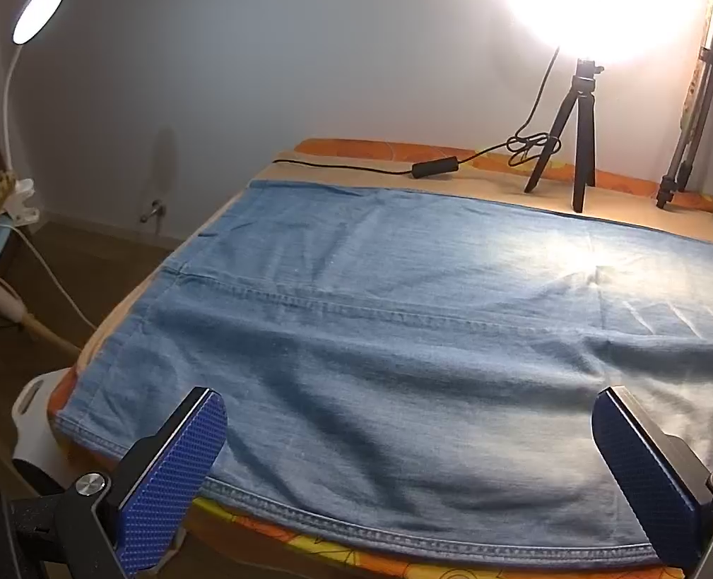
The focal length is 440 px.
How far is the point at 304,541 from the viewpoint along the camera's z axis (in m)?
0.244

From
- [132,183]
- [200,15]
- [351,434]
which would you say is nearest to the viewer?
[351,434]

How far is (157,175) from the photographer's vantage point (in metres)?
0.983

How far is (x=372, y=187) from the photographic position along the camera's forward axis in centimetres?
57.4

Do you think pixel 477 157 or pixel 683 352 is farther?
pixel 477 157

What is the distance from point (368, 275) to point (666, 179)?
457 millimetres

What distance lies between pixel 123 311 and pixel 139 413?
0.476ft

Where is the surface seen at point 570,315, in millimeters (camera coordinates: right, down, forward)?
(193, 26, 360)

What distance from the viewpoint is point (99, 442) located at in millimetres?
303

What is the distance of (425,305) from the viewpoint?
39.0 cm

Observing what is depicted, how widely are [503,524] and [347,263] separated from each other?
29.7 centimetres

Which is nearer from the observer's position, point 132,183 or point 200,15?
point 200,15

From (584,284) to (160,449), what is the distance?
410 millimetres

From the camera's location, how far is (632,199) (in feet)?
1.712

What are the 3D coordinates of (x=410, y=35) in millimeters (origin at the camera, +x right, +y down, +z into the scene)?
(74, -392, 586)

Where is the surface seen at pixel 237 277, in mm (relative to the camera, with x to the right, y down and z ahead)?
(-126, -12, 445)

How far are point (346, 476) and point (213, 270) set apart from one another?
27.8 cm

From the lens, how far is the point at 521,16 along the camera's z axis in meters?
0.507

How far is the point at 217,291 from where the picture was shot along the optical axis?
16.90 inches

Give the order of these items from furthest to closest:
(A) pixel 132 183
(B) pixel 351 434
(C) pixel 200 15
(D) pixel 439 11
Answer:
(A) pixel 132 183, (C) pixel 200 15, (D) pixel 439 11, (B) pixel 351 434

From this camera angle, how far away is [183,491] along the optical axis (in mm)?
90

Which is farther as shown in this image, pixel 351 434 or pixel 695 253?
pixel 695 253

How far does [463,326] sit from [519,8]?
0.479 metres
